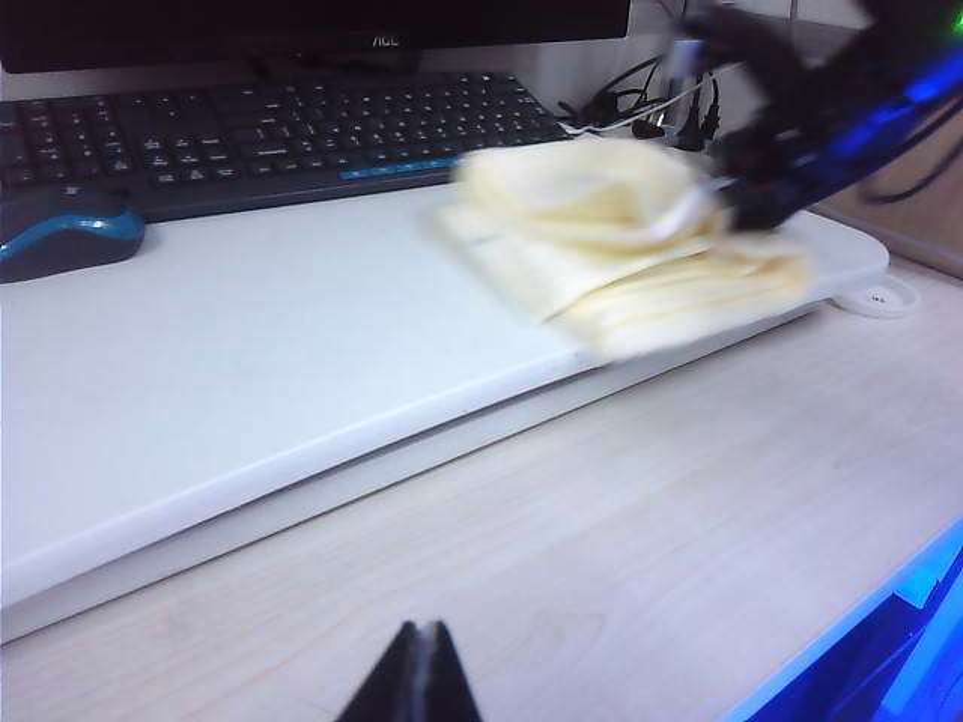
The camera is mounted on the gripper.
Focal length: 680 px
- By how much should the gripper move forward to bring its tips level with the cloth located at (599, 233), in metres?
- Something like 0.309m.
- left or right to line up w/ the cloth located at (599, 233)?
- My answer: right.
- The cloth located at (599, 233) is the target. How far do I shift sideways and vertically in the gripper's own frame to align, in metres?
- It's 0.066m to the right and 0.044m down.
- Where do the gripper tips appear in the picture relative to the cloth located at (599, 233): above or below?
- The gripper tips appear below the cloth located at (599, 233) in the picture.
